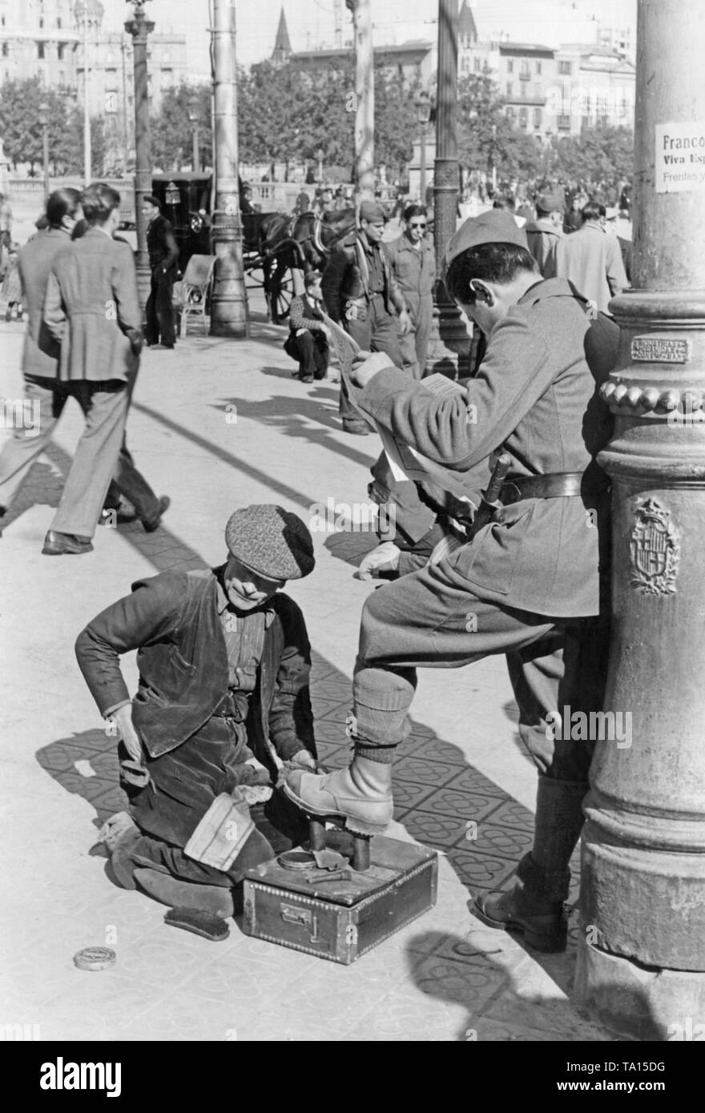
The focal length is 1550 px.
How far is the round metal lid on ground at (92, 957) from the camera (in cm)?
394.1
